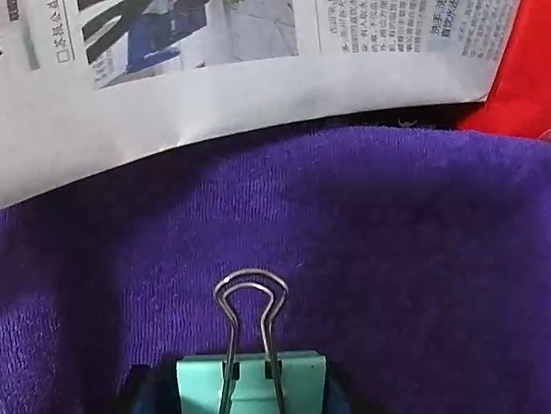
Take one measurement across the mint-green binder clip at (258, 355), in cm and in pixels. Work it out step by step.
Real size ≈ 3.3 cm
Opposite edges: (195, 355), (323, 355)
Size in the image = 323 − 195 = 128 px
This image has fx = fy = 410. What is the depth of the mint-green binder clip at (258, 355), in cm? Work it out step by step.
Depth = focal length × real size / size in the image = 410 × 3.3 / 128 = 10.6 cm
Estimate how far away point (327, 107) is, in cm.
10.9
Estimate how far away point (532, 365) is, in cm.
11.1
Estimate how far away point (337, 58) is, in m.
0.099
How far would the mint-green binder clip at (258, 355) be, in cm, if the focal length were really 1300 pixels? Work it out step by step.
Depth = focal length × real size / size in the image = 1300 × 3.3 / 128 = 33.5 cm
